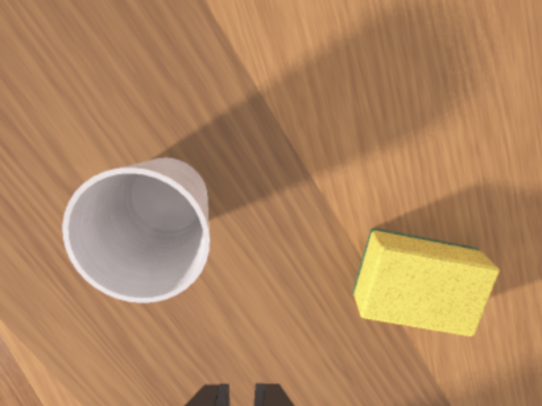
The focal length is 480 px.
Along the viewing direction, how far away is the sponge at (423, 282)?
34.3 cm.
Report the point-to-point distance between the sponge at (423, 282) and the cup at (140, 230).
21.0 cm.
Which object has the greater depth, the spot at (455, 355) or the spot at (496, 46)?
The spot at (455, 355).
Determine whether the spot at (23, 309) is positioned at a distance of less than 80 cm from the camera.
Yep.
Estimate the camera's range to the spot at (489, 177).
36.2 cm.
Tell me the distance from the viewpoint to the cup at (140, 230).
35.9 cm.
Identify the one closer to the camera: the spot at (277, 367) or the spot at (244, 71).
The spot at (244, 71).
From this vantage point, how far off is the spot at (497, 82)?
34.2 cm.
